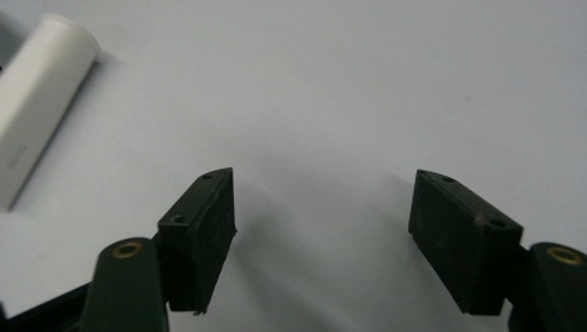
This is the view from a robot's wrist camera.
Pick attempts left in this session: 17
**Question:** What depth would a depth sensor at the camera report for the surface at (273, 249)? Answer in m. No need to be exact.
**Answer:** Approximately 0.11 m

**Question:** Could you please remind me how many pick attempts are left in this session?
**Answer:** There are 17 pick attempts left in this session.

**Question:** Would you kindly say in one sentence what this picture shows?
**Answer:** The picture shows an open black gripper over a pale, mostly empty surface, with a white elongated object partly in view at the left.

**Question:** Distance from camera to the tube seen at (39, 97): does it exceed 0.054 m? Write 1 for yes and 0 for no.
**Answer:** 1

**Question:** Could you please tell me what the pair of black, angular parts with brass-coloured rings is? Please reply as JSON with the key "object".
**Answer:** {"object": "gripper fingers"}

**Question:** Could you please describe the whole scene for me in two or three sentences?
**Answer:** A plain, pale surface fills most of the view, with soft shadows on it. Two black gripper fingers reach in from the bottom left and bottom right, with nothing between them. At the upper left lies a white, rounded, elongated object, partly cut off by the edge of the photo.

